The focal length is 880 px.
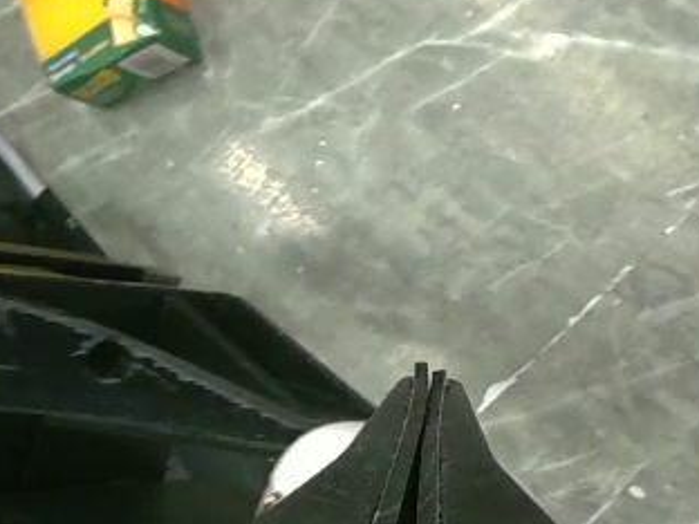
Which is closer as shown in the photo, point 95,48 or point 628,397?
point 628,397

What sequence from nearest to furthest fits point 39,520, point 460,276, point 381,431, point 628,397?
point 381,431, point 39,520, point 628,397, point 460,276

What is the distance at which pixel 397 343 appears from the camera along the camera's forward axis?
475mm

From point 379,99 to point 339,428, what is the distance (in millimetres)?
329

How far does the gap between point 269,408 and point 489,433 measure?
293 millimetres

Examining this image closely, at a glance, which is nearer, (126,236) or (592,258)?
(592,258)

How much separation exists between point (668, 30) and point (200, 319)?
1.056 ft

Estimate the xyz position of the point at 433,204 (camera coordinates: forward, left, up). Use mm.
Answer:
(472, -46, 30)

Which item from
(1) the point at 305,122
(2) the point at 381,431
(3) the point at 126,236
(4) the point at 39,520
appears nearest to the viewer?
(2) the point at 381,431

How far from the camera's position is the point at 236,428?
0.181 meters

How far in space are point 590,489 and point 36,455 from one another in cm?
31.4

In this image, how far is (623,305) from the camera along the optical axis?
0.436m

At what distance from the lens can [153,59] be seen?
501mm

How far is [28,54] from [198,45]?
114 mm

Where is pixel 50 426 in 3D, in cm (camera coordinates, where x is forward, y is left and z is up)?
(20.0, 6.5, -3.6)

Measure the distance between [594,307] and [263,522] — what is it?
0.379 m

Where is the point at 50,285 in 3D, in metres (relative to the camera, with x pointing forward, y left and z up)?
(0.183, 0.059, -0.005)

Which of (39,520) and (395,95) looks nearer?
(39,520)

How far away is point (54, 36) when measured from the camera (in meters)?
0.497

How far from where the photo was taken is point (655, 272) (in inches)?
16.97

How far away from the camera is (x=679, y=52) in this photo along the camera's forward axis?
0.431 metres

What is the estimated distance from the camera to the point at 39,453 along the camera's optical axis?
0.200 metres

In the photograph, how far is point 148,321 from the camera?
0.689 feet
